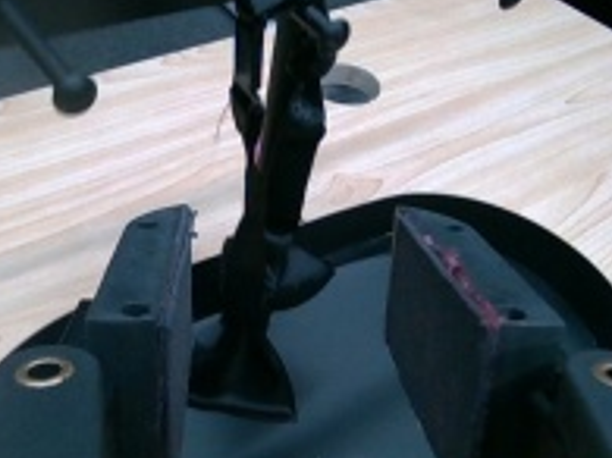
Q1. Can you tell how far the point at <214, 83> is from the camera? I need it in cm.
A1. 45.3 centimeters.

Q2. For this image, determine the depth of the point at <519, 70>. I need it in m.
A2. 0.513 meters.

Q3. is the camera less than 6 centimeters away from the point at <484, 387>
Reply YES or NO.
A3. NO.

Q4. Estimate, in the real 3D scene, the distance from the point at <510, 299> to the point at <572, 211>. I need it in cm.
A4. 35.8 centimeters.

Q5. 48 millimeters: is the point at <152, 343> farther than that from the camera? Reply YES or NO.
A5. YES.

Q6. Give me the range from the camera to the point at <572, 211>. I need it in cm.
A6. 41.3 centimeters.

